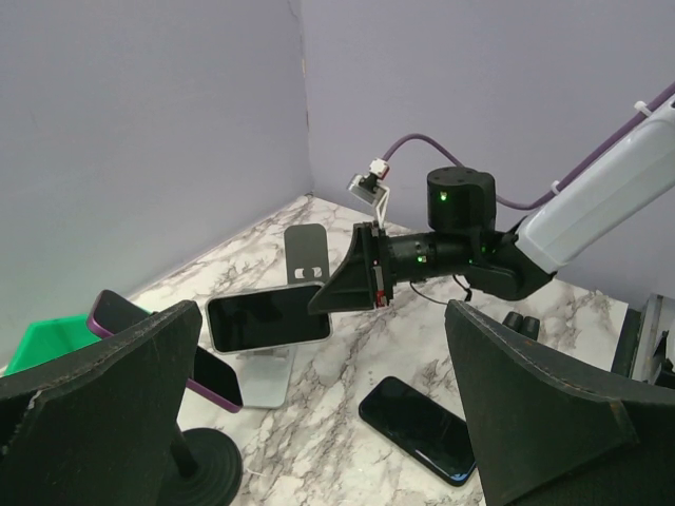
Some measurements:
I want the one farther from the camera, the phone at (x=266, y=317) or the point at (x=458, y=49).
The point at (x=458, y=49).
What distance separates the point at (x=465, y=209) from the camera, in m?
0.437 metres.
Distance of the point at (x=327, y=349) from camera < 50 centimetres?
No.
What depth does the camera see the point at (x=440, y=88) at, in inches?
29.2 inches.
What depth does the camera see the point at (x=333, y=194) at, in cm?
102.6 centimetres.
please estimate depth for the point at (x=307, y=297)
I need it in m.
0.510 metres.
